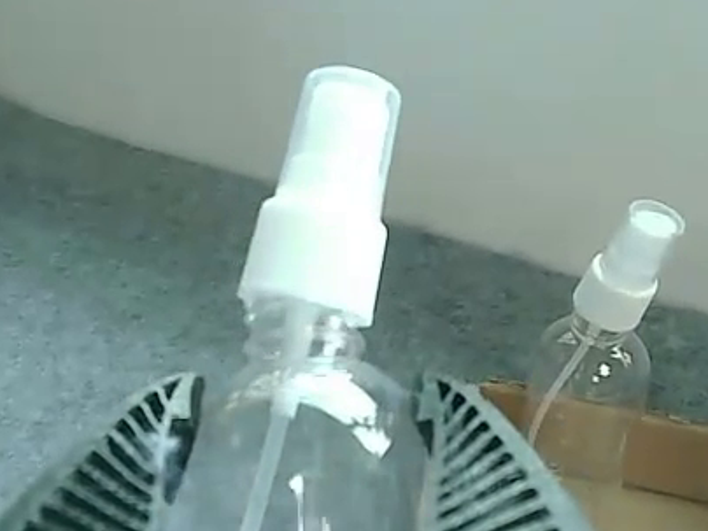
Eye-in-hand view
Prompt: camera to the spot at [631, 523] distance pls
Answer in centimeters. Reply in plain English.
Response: The spot at [631, 523] sits 32.7 centimeters from the camera.

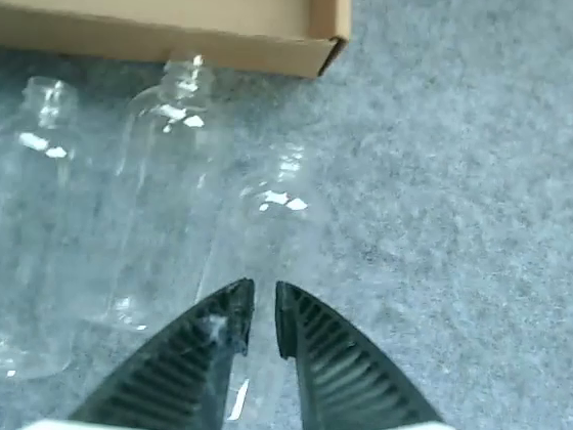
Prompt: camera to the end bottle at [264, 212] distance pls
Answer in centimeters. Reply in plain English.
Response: The end bottle at [264, 212] sits 21.0 centimeters from the camera.

